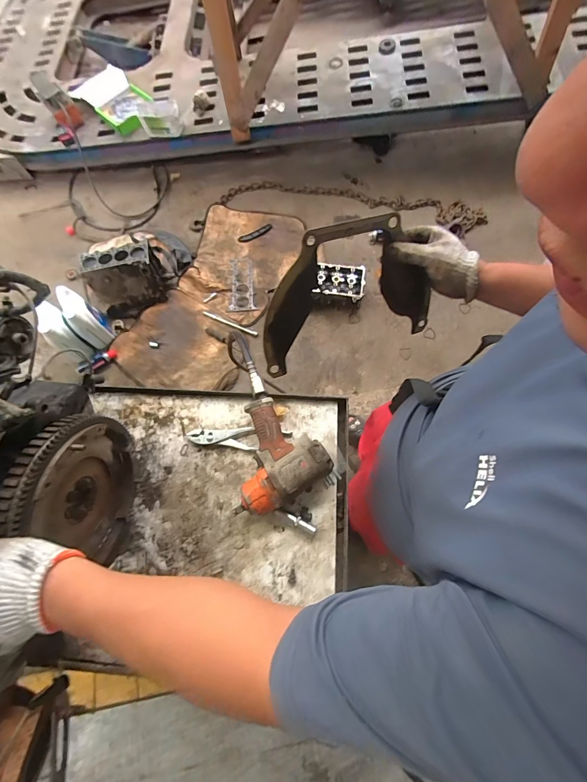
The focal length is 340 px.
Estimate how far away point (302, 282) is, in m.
0.50
